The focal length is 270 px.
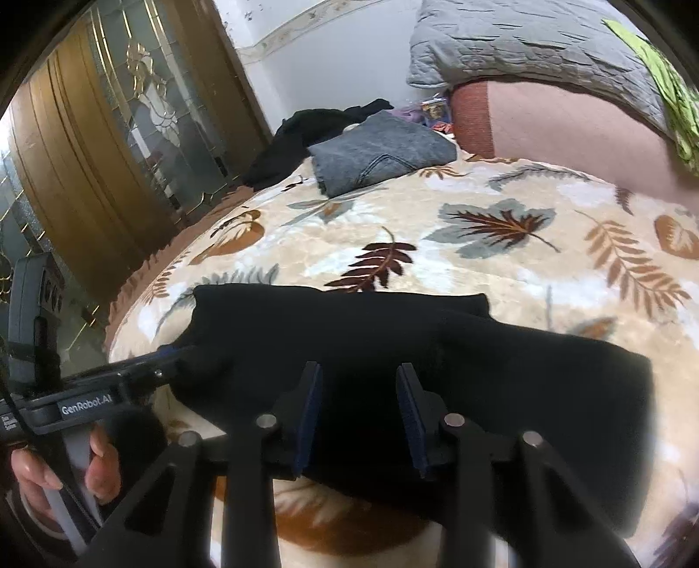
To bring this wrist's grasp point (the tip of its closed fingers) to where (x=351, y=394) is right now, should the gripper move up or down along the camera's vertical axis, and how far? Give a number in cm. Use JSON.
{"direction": "down", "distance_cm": 2.1}

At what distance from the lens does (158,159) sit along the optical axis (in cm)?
67.2

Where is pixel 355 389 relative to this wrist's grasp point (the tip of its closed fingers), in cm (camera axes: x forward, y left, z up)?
(3.0, 0.2, -1.8)

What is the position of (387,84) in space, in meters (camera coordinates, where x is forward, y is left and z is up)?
(0.683, -0.104, 0.725)

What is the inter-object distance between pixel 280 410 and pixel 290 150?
674 millimetres

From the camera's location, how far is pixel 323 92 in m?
0.820

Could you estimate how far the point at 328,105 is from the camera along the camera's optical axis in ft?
2.812

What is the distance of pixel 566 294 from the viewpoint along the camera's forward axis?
18.1cm

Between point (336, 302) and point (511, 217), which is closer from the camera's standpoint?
point (336, 302)

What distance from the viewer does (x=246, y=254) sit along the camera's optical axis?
14.42 inches

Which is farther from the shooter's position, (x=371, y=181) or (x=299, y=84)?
(x=299, y=84)

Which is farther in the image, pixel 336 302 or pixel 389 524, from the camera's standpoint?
pixel 336 302

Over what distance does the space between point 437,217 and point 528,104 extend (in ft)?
1.189

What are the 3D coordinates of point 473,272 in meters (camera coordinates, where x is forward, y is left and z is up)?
(0.230, -0.108, 0.026)

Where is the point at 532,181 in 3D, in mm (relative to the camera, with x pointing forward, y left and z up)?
(320, -270, 184)

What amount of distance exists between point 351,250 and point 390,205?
0.103 metres

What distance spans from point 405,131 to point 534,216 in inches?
11.97

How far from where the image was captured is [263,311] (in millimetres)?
223

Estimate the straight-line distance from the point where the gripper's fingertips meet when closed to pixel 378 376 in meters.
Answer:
0.034

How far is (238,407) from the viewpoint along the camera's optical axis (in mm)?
173

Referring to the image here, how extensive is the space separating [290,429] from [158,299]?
429 millimetres

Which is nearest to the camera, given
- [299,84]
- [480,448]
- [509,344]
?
[480,448]

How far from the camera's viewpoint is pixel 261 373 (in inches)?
7.36

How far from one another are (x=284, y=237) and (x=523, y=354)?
301mm

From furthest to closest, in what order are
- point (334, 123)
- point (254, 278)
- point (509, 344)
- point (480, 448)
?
1. point (334, 123)
2. point (254, 278)
3. point (509, 344)
4. point (480, 448)

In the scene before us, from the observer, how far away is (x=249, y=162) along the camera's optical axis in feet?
3.281

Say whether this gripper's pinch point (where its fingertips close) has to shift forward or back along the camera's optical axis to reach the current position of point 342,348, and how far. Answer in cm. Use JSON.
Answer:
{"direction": "forward", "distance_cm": 4.8}
